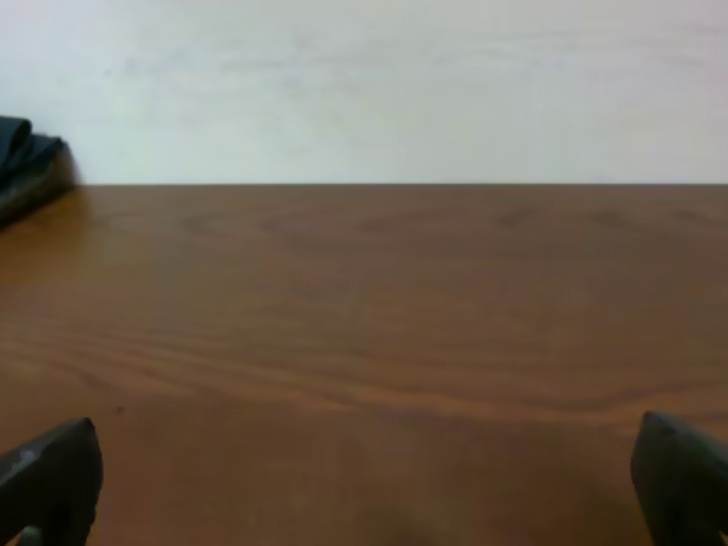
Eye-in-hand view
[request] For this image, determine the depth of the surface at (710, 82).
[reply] 493 mm.
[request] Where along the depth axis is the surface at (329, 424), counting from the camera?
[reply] 324 mm.
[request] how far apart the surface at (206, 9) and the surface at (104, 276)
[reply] 290 mm.
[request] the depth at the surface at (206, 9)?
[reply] 549 mm.
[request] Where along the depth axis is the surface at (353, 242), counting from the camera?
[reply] 509 mm.
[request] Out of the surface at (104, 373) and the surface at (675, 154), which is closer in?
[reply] The surface at (104, 373).
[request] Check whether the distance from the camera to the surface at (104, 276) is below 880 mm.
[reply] Yes.
